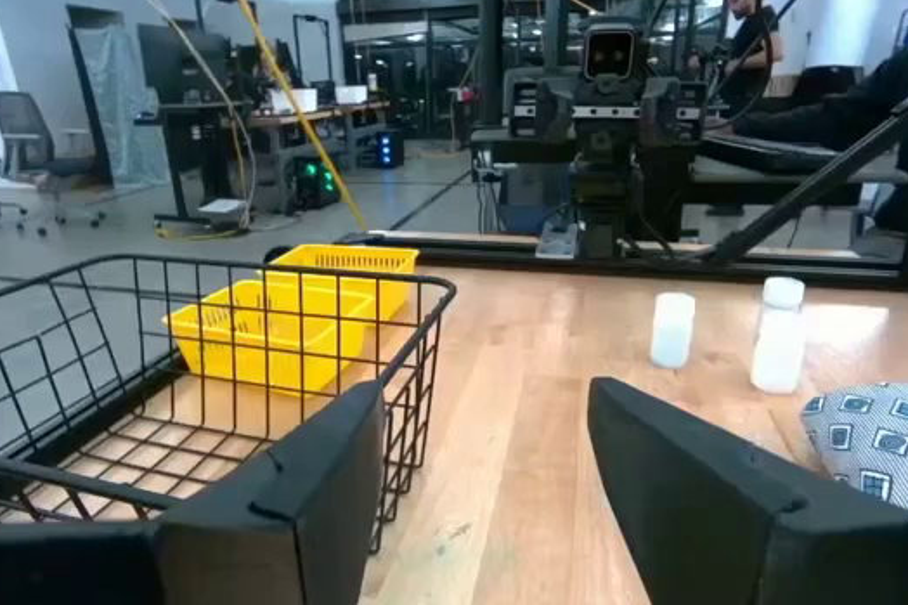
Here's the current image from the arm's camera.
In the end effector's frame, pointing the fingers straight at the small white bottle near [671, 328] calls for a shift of 7.8 in right and 5.5 in down.
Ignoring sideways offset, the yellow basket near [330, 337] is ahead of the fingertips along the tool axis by 13.6 in.
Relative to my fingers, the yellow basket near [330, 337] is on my left.
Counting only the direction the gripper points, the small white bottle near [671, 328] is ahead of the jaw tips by 14.3 in.
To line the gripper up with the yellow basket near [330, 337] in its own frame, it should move 4.0 in left and 5.6 in down.
